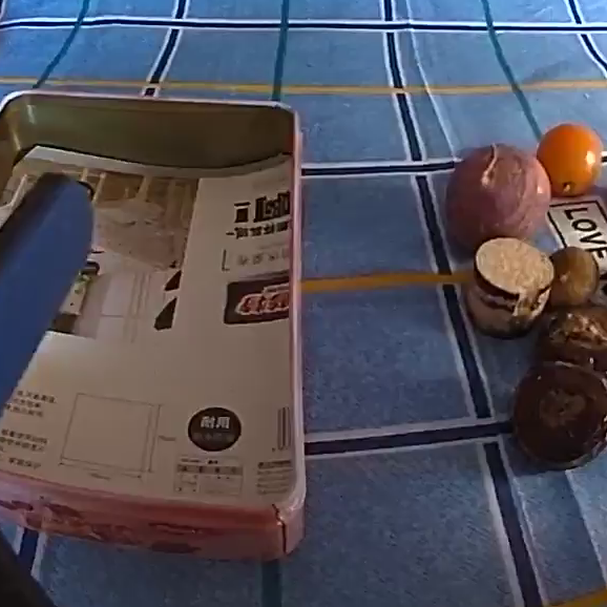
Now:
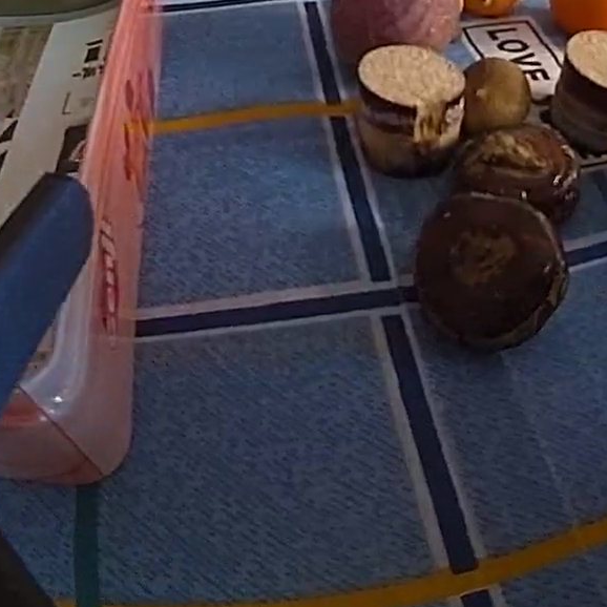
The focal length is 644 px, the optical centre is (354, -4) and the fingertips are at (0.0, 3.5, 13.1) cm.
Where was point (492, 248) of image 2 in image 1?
[569, 402]
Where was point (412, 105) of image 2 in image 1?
[516, 292]
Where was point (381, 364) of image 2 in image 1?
[483, 477]
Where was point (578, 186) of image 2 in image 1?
out of view
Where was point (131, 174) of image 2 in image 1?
[296, 332]
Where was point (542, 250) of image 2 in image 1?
[603, 405]
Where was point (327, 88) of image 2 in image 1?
[438, 259]
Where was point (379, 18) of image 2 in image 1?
[490, 215]
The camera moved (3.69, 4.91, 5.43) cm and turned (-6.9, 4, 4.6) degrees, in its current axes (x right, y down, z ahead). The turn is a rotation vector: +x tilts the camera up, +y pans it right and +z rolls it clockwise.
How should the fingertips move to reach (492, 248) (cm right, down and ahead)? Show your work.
Match in image 1: (569, 402)
Lens distortion: too large to triangulate
Depth ~ 14.1 cm
Right of the camera ~ 3.3 cm
Down from the camera ~ 5.9 cm
From the fingertips = (right, down, depth) - fingertips = (3.3, 5.9, 14.1) - (0.0, 3.5, 13.1) = (3.3, 2.4, 1.0) cm
If I closed now, would that point be between the fingertips? no
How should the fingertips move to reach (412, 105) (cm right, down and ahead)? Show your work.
Match in image 1: (516, 292)
Lens distortion: too large to triangulate
Depth ~ 18.1 cm
Right of the camera = (x - centre x) * depth / focal length = (412 - 354) * 18.1 / 644 = 1.6 cm
Down from the camera = (y - centre y) * depth / focal length = (105 - (-4)) * 18.1 / 644 = 3.1 cm
From the fingertips = (right, down, depth) - fingertips = (1.6, 3.1, 18.1) - (0.0, 3.5, 13.1) = (1.6, -0.4, 5.0) cm
If I closed now, would that point be between the fingertips? no
